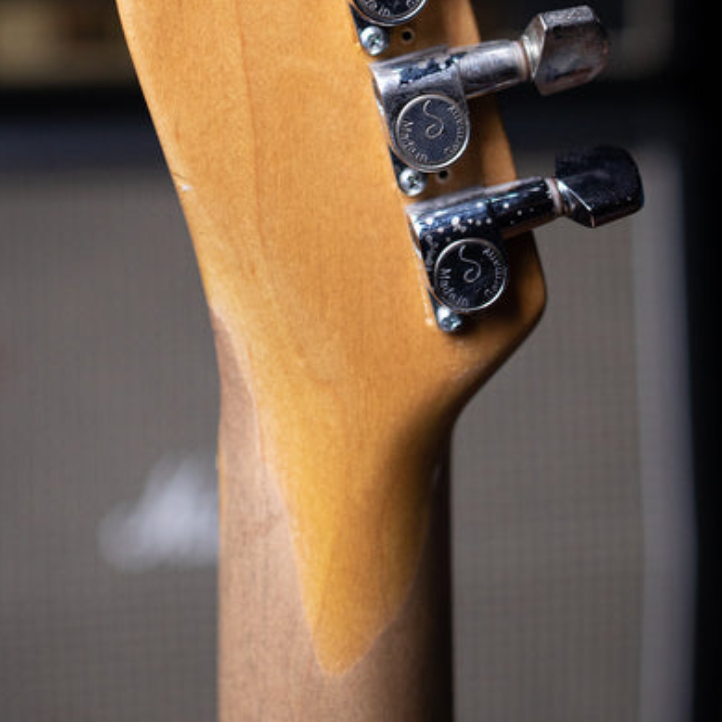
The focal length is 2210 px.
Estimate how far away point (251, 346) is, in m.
0.39
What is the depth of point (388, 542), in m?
0.39
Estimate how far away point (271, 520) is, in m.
0.39
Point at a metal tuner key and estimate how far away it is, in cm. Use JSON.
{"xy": [513, 212], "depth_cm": 37.5}
